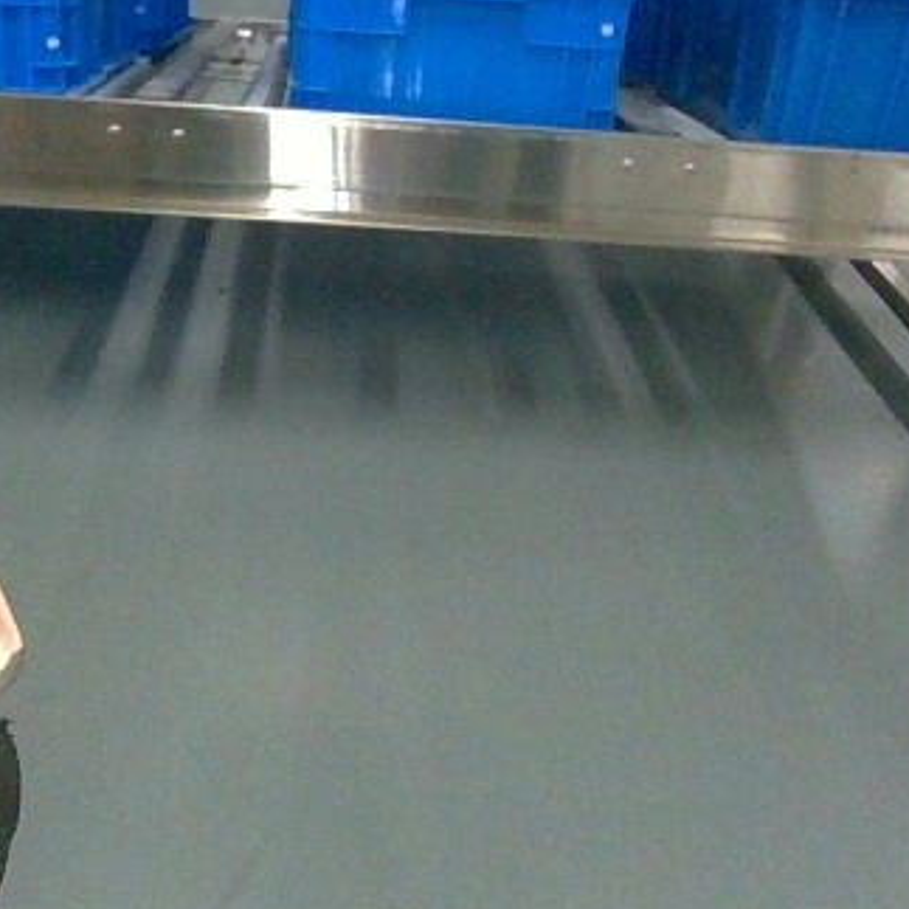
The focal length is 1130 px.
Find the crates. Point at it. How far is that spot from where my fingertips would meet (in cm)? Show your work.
Where the fingertips would meet: pixel (432, 724), depth ≈ 10.1 cm
Crates: pixel (468, 23), depth ≈ 106.3 cm
Forward = object depth - fingertip depth = 106.3 - 10.1 = 96.2 cm
Right of the fingertips ≈ 12.0 cm
Down from the fingertips ≈ -44.8 cm
Distance = sqrt(forward^2 + right^2 + down^2) = sqrt(96.2^2 + 12.0^2 + (-44.8)^2) = 106.8 cm
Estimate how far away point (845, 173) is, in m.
1.076
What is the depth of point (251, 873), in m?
0.786
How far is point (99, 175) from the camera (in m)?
1.089
